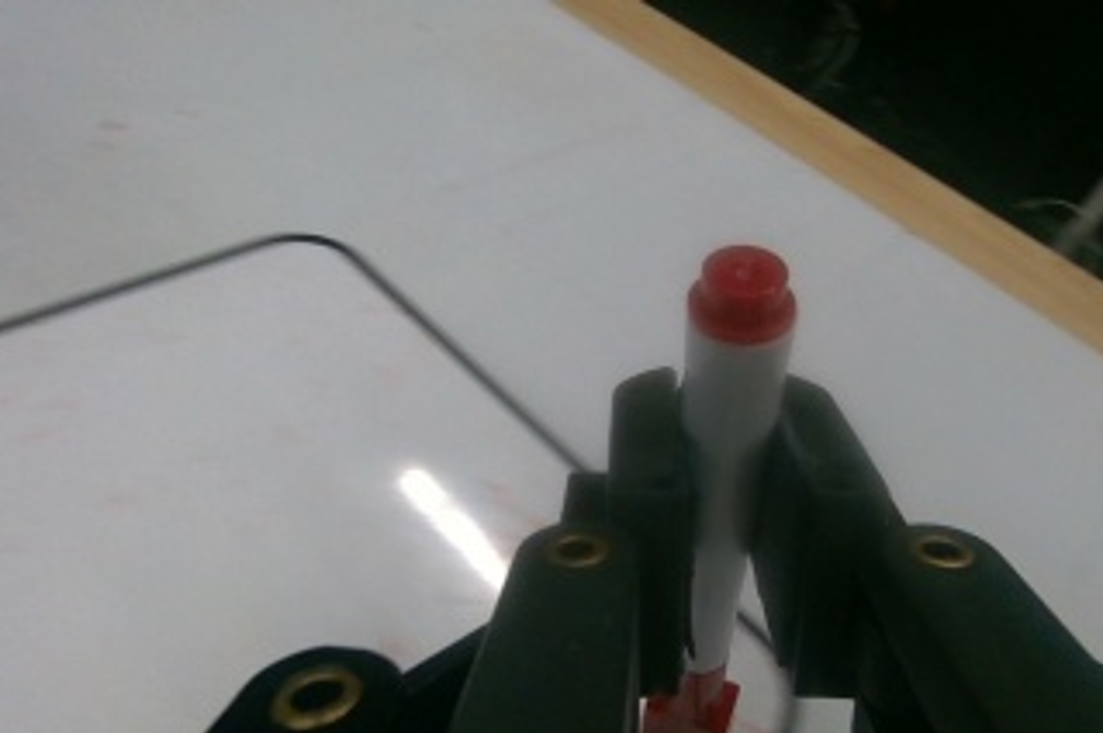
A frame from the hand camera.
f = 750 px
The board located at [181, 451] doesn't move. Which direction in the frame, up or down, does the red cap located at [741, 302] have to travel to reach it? down
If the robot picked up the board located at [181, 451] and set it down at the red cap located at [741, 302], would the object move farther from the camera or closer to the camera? closer
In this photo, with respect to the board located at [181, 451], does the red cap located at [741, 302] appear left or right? right
